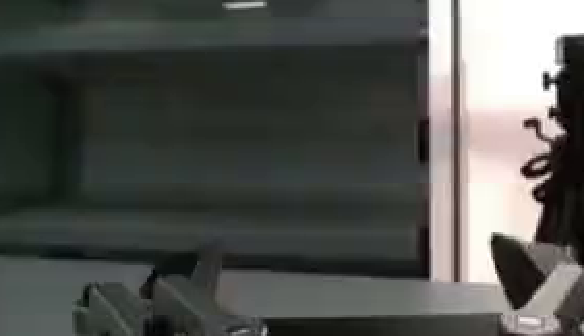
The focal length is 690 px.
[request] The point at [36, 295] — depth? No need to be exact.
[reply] Estimated at 27 inches.
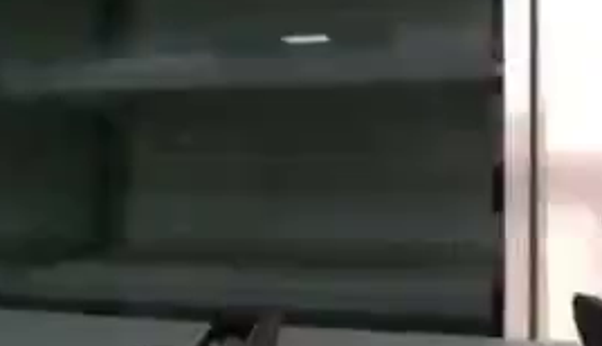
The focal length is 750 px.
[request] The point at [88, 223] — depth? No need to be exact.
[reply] Estimated at 66 inches.
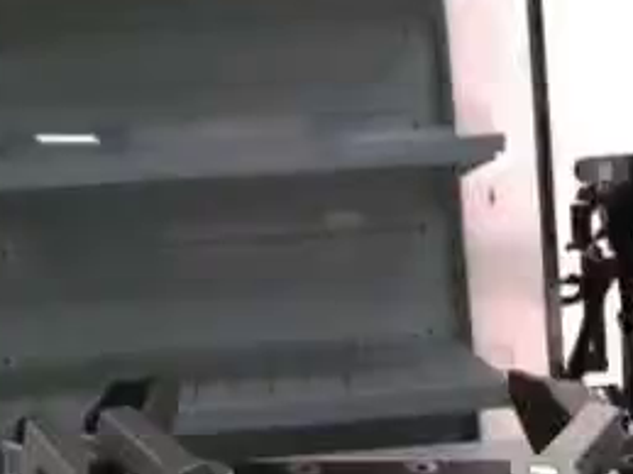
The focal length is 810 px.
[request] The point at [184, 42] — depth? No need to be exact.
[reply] Estimated at 60 inches.
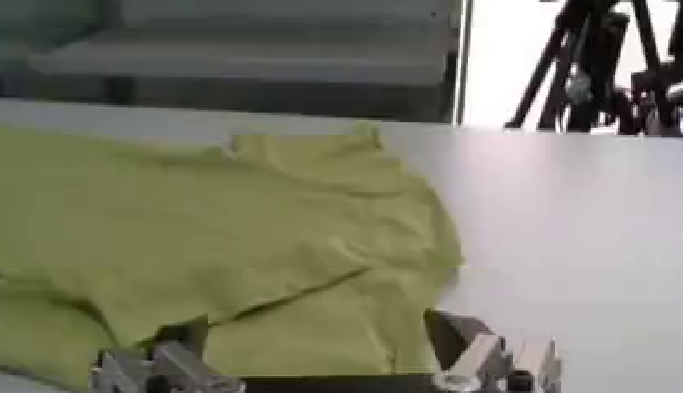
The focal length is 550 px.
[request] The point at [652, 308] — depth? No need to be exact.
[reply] Estimated at 13 inches.
